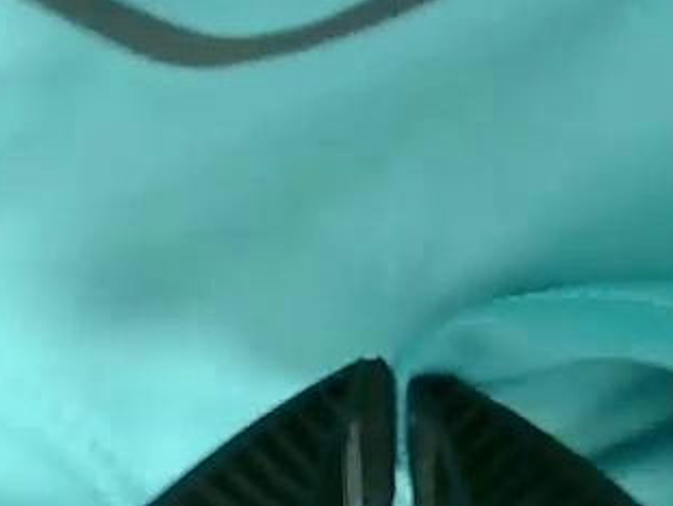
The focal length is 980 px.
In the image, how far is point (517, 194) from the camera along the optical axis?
4.67 inches

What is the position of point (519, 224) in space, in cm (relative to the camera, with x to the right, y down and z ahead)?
(2.3, -0.3, 12.0)

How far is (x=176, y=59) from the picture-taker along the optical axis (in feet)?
0.38

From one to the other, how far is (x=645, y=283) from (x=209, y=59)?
60 millimetres

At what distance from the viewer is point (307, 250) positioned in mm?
122

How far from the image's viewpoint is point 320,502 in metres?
0.11

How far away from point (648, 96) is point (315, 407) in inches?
2.15

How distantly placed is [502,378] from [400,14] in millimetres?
48

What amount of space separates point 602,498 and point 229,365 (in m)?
0.05

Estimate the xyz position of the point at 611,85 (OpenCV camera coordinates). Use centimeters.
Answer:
(3.3, -2.0, 11.4)

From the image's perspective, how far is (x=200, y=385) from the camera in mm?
127

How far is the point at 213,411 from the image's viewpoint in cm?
12.8

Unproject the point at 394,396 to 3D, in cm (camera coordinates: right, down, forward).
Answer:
(0.7, 1.8, 12.6)

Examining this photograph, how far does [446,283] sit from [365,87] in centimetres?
2.7

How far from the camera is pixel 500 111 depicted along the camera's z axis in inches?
4.56

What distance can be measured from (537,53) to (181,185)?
0.04m

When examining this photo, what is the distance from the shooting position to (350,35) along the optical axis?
0.371 feet

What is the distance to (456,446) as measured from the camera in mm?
114
